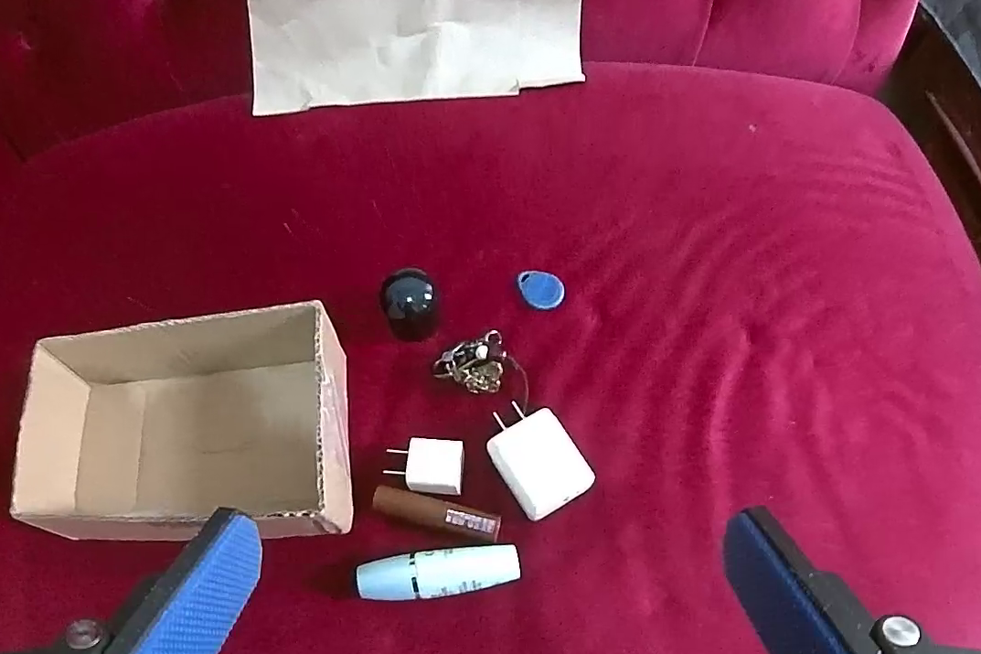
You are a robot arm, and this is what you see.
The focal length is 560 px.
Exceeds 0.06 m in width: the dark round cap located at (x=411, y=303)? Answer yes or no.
No
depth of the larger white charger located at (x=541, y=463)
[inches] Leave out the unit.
12.2
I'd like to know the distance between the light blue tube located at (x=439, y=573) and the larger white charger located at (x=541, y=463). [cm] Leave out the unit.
8.4
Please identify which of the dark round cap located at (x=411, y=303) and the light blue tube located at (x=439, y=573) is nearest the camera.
light blue tube
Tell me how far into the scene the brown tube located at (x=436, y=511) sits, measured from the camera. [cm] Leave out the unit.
30.9
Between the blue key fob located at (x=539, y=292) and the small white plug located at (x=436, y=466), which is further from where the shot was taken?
blue key fob
